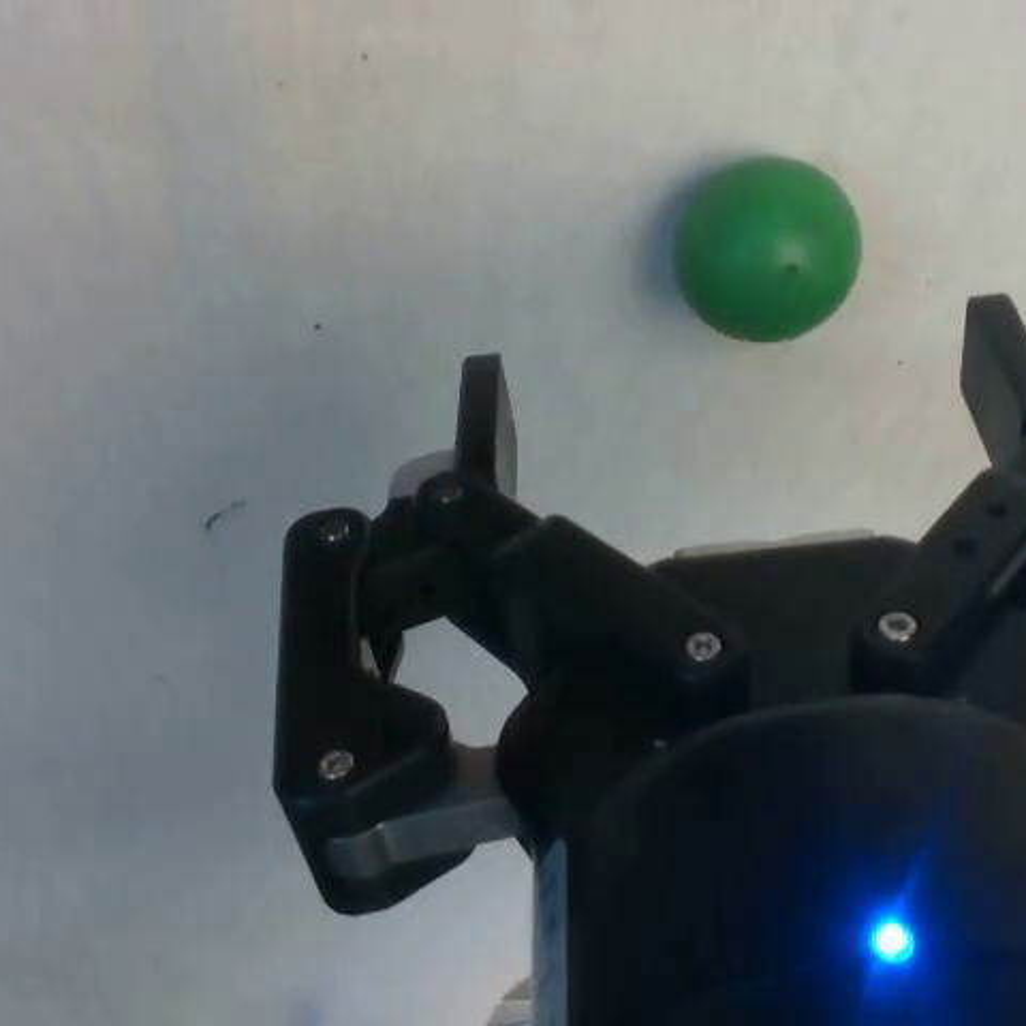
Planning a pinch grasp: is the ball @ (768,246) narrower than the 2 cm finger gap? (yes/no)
no
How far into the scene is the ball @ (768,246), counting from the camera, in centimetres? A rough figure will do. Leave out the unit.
30
